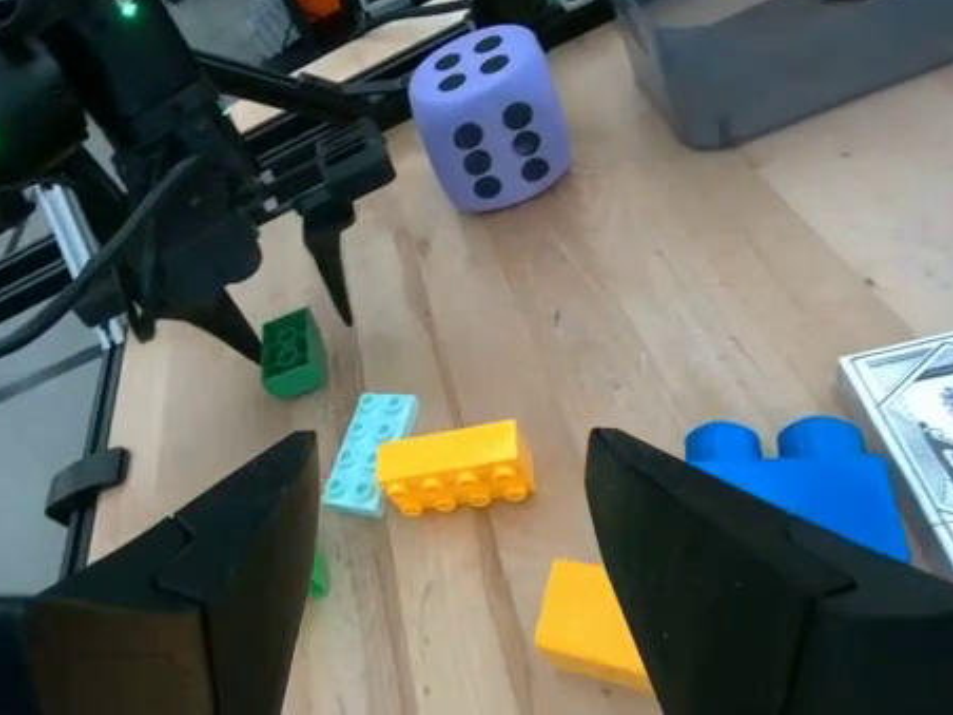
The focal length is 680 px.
Would sliding the green brick seen at <294, 349> leftward in the image start closing the horizontal gap to the yellow brick seen at <462, 465>?
(A) no
(B) yes
Answer: A
Suppose the picture is spun 180°: on which side of the green brick seen at <294, 349> does the yellow brick seen at <462, 465> land, right or left?
(A) left
(B) right
Answer: A
If you convert top-origin pixel y to y-up coordinates using y' = height - y, which has the larger y', the green brick seen at <294, 349> or the yellow brick seen at <462, 465>?
(A) the green brick
(B) the yellow brick
Answer: A
Pushing the grey rectangular plastic bin seen at <757, 51> leftward: does that bring it nearer the image centre?
(A) no
(B) yes
Answer: B
Picture a shutter sliding up over the image from the bottom. Which gets covered first: the yellow brick seen at <462, 465> or the green brick seen at <294, 349>?
(A) the yellow brick
(B) the green brick
Answer: A
